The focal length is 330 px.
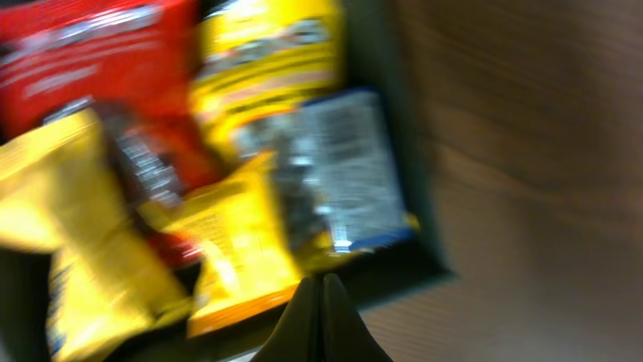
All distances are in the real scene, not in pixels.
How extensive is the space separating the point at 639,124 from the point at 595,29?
7.9 cm

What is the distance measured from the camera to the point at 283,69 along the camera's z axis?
17.4cm

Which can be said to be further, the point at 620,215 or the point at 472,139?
the point at 620,215

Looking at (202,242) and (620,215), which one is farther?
(620,215)

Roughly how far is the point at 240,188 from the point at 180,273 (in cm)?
7.5

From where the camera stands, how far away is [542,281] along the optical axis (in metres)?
0.247

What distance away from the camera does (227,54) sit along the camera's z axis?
0.586 feet

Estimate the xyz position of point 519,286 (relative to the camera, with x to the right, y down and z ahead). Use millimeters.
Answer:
(153, 81, 246)

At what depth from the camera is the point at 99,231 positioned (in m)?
0.143

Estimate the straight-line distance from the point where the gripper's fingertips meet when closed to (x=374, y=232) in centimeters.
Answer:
6.9

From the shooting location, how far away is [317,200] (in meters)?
0.186

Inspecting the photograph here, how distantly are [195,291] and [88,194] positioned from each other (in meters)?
0.074

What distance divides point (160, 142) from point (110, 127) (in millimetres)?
22

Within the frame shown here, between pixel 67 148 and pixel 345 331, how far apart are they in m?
0.137

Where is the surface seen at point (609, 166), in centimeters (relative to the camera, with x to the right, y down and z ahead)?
(21.7, -1.0, 24.1)

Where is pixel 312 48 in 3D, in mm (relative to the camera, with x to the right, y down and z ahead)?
(-3, -72, 179)

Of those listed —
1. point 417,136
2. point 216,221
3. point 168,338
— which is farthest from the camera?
point 417,136

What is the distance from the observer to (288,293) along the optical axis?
158 millimetres

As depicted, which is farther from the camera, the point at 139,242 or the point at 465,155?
the point at 465,155

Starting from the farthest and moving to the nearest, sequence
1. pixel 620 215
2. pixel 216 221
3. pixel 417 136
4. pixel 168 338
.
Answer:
pixel 620 215, pixel 417 136, pixel 168 338, pixel 216 221

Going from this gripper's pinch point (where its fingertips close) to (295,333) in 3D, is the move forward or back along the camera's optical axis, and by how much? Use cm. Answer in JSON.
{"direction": "back", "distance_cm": 3.2}

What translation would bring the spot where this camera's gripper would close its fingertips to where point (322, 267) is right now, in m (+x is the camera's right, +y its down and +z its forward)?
(0.002, 0.013, 0.083)

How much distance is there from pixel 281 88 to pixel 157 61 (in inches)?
2.41

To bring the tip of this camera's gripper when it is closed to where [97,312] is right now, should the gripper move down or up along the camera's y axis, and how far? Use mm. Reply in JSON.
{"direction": "down", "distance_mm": 24}

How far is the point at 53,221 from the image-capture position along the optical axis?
0.129 metres

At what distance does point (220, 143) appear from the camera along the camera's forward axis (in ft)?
0.569

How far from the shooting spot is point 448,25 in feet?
0.705
